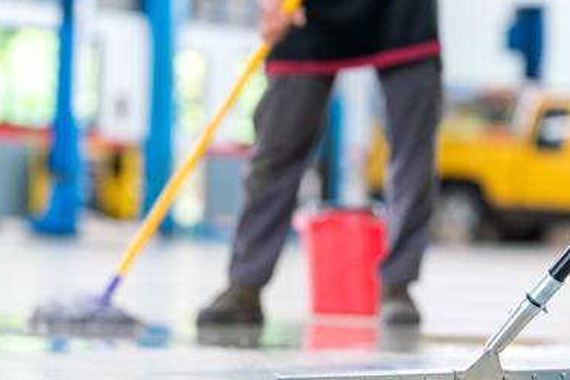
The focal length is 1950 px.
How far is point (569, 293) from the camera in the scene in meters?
7.82

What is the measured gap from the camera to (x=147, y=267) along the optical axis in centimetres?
879

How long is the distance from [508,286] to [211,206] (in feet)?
34.9

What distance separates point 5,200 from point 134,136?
8869mm

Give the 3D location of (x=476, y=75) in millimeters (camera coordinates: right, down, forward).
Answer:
(2579, -1542, 26268)

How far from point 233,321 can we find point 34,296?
125cm

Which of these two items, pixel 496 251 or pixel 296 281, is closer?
pixel 296 281

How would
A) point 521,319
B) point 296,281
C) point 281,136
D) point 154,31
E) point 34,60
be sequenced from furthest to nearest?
point 34,60
point 154,31
point 296,281
point 281,136
point 521,319

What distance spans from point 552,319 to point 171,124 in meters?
9.26

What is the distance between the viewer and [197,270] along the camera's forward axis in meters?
8.77

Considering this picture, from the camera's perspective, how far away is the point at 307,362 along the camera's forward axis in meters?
3.72

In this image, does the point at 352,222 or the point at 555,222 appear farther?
the point at 555,222

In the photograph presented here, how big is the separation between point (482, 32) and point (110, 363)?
2254 cm

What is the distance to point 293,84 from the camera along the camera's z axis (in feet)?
16.9

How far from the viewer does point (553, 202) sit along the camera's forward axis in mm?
17256

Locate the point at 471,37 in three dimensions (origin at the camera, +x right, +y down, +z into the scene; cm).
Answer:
(248, -202, 2585)

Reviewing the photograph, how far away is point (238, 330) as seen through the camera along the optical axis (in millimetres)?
4645

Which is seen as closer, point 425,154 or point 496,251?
point 425,154

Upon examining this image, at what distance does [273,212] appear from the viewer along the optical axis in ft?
16.7

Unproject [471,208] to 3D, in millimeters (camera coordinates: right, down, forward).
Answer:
(1695, 166, 17666)

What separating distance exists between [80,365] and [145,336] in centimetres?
87

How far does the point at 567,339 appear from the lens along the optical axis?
4.74 meters

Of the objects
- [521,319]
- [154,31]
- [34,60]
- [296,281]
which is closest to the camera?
[521,319]
